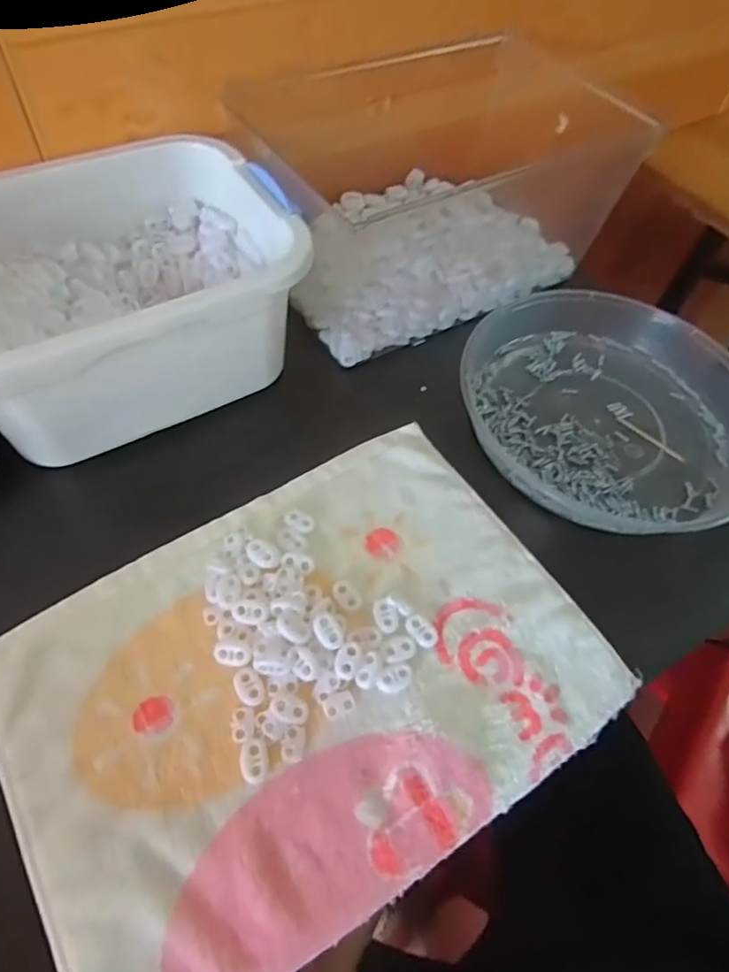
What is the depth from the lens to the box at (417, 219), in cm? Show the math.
Edge pixels: (312, 239), (658, 123)
True size across the line of sight ≈ 32.8 cm
Size in the image = sqrt((658 - 312)^2 + (239 - 123)^2) = 365 px
Focal length ≈ 560 px
Distance = focal length * true size / size in the image = 560 * 32.8 / 365 = 50.3 cm
